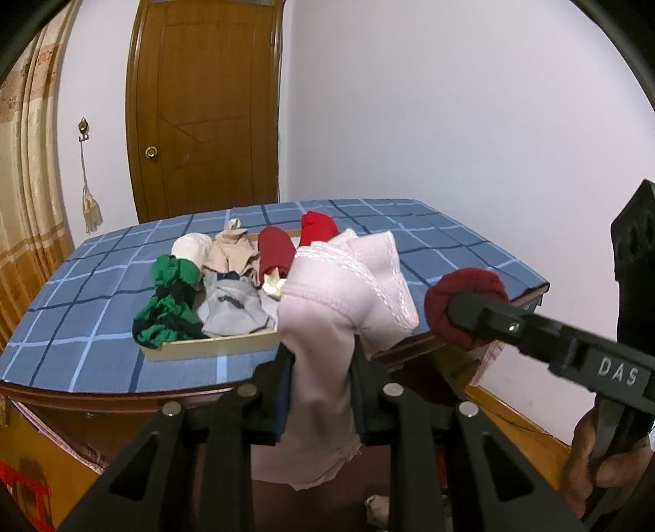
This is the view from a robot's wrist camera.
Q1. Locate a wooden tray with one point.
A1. 213,348

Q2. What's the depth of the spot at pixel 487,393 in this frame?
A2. 0.889 meters

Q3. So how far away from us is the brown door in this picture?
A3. 1.012 meters

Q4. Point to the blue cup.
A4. Not in this picture

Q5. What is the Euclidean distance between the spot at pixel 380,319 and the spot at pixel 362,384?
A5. 0.040 meters

